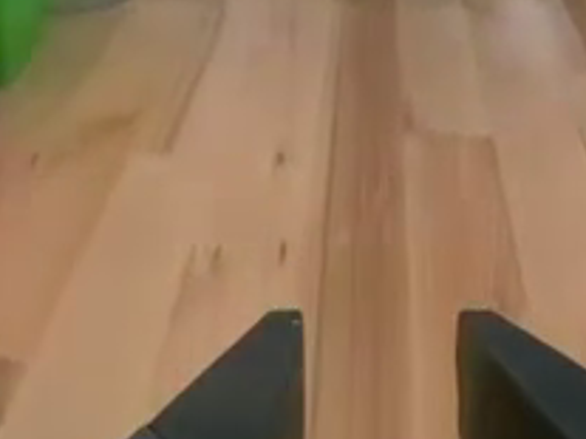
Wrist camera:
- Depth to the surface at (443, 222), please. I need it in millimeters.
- 391mm
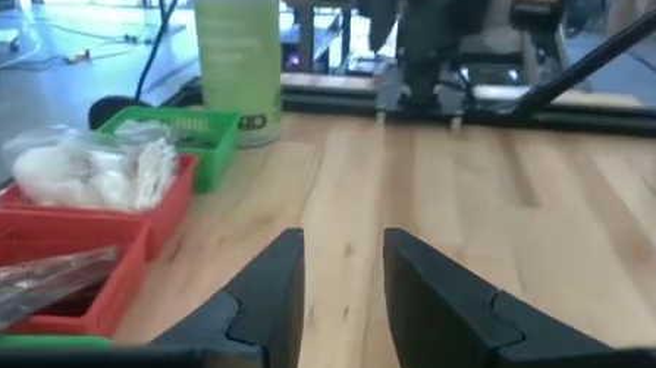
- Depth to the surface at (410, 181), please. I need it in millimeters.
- 554mm
